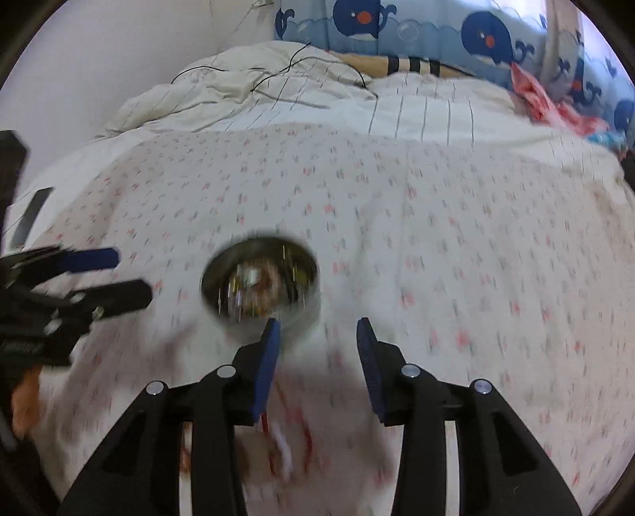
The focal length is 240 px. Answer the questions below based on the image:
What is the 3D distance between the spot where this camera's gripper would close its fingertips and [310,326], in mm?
65

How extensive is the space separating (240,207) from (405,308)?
235 millimetres

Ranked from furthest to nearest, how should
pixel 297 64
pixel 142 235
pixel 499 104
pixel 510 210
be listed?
pixel 297 64 → pixel 499 104 → pixel 142 235 → pixel 510 210

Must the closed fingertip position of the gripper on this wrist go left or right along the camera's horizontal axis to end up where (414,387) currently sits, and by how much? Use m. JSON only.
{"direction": "right", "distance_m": 0.031}

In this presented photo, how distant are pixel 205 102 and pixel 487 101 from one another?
87.4cm

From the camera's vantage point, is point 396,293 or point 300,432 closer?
point 300,432

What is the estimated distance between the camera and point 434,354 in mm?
165

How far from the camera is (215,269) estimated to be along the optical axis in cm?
20.0

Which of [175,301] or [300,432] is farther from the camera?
[175,301]

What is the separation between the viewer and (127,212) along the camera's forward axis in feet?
1.07

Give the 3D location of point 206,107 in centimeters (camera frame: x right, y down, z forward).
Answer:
(-33.4, -47.3, 55.6)

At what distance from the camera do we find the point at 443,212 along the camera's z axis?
266 millimetres

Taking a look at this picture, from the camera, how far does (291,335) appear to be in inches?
7.07

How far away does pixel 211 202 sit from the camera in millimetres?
314

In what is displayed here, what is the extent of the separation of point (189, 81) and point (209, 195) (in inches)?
21.65

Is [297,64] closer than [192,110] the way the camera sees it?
No

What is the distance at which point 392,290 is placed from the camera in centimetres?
20.8

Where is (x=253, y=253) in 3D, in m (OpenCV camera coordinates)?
(-0.061, -0.012, 0.222)

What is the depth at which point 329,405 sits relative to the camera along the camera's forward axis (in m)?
0.16

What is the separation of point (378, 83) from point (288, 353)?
2.616 feet

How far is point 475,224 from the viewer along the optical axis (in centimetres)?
25.0

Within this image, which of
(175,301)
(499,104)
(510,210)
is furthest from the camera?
(499,104)

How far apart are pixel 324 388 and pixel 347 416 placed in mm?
28

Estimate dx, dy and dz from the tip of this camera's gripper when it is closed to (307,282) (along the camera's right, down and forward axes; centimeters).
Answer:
(-1.0, -2.4, 6.9)

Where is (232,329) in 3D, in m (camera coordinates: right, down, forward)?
(-0.063, 0.046, 0.167)

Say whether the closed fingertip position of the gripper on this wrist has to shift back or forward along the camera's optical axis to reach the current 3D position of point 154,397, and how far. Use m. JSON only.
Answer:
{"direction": "back", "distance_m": 0.073}

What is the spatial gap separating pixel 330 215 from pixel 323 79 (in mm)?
649
